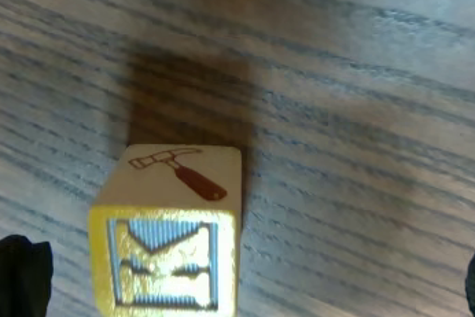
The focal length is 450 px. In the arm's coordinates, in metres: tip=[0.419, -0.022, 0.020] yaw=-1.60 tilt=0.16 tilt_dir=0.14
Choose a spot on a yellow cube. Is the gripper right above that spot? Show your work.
Yellow cube: at (165, 210)
Going straight down, the gripper lands at: (237, 264)
Error right in the picture ≈ -0.014 m
Error up in the picture ≈ 0.014 m
Picture right, in the arm's axes = (cos(yaw), sin(yaw)) = (cos(-1.60), sin(-1.60)) = (-0.029, -1.000)
Picture up, in the arm's axes = (-sin(yaw), cos(yaw)) = (1.000, -0.029)
Move = error right · picture right + error up · picture up = -0.014 · (-0.029, -1.000) + 0.014 · (1.000, -0.029) = (0.014, 0.014) m
New position = tip + move = (0.419, -0.022) + (0.014, 0.014) = (0.433, -0.008) m
Length of the move = √(0.014² + 0.014²) = 0.01980 m
Lined up (within 0.02 m)? 0.01980 < 0.02, so yes
